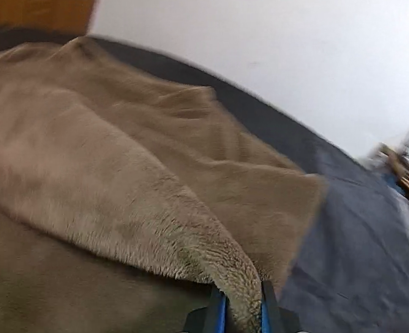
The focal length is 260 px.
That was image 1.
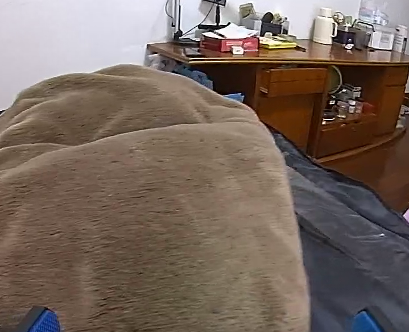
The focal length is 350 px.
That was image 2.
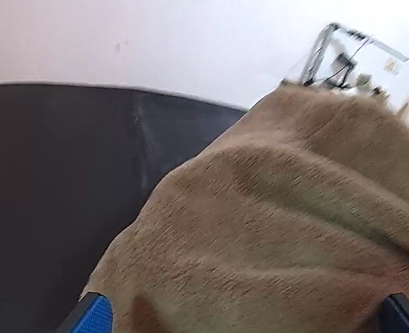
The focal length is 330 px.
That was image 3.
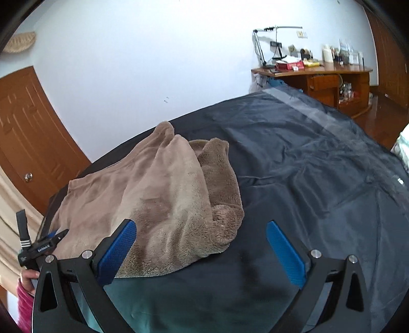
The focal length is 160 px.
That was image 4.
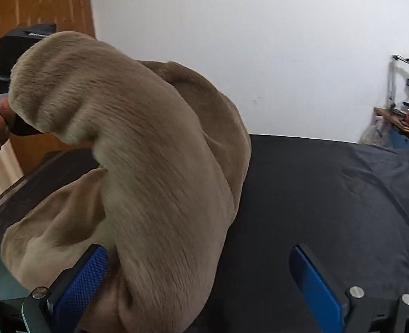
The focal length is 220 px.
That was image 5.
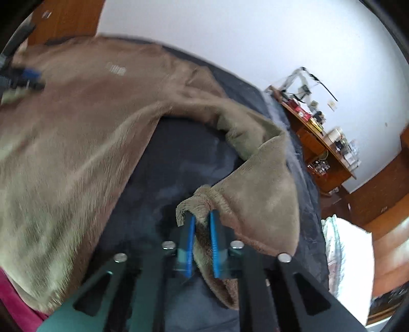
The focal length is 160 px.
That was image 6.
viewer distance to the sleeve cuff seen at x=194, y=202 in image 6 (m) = 0.13
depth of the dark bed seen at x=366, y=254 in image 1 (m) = 0.23
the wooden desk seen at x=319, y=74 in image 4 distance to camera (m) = 0.91
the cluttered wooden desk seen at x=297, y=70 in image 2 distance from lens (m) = 1.64
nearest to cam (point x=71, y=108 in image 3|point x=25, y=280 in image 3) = point x=25, y=280 in image 3
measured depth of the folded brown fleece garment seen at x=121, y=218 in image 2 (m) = 0.15
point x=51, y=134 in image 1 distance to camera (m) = 0.20
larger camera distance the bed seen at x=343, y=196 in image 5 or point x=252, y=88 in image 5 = point x=252, y=88 in image 5
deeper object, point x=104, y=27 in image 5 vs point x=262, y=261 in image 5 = point x=104, y=27 in image 5
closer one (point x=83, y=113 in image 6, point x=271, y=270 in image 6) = point x=271, y=270 in image 6
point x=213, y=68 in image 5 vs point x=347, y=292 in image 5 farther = point x=213, y=68 in image 5
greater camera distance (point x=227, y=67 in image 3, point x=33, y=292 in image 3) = point x=227, y=67 in image 3
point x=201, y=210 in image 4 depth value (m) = 0.17
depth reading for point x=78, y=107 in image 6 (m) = 0.14
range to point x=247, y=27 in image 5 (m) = 1.23
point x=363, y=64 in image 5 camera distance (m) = 1.11
